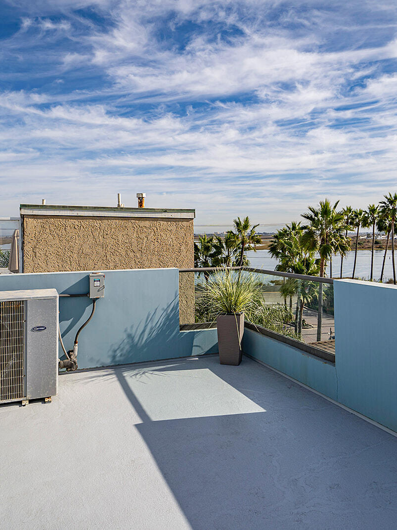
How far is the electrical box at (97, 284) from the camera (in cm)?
443.2
